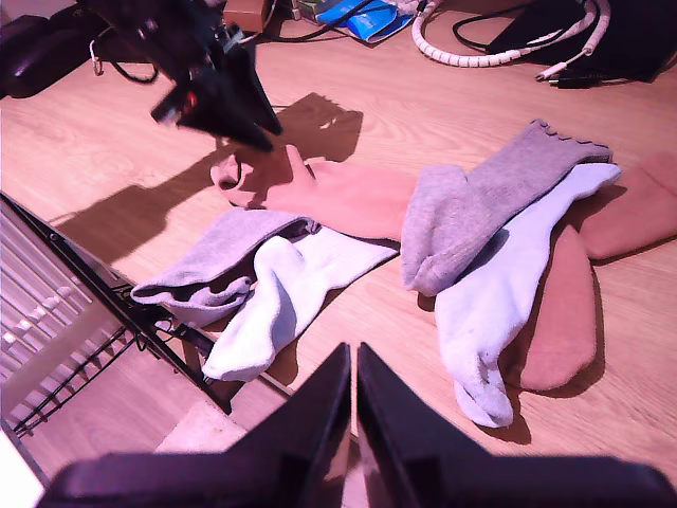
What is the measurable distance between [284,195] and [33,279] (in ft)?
3.351

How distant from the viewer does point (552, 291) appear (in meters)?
0.313

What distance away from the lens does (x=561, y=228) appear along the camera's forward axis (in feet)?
1.108

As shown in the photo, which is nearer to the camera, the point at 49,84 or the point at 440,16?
the point at 440,16

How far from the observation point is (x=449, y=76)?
0.552 m

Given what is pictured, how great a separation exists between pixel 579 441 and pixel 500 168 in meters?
0.235

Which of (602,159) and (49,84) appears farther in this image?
(49,84)

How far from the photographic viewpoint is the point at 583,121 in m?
0.452

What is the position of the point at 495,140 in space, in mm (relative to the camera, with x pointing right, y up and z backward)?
(144, 112, -461)

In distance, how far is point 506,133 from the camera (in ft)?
1.522

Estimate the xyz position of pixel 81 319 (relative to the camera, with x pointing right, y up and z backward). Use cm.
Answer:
(-73.9, -17.5, -135.0)

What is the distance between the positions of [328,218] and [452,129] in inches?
6.40

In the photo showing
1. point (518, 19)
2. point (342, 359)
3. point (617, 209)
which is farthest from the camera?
point (518, 19)

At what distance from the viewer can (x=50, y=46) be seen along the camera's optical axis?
2.525 ft

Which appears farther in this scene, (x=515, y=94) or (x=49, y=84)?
(x=49, y=84)

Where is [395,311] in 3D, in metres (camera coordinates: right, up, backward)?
(0.037, -0.041, -0.358)

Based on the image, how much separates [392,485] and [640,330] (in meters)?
0.291

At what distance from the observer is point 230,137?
0.422 m

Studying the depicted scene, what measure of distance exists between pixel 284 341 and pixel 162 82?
52.0 cm

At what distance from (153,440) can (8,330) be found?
0.444 meters

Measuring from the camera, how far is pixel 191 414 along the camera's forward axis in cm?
123.9

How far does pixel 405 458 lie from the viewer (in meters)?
0.074

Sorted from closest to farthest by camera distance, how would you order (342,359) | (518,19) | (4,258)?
(342,359) → (518,19) → (4,258)
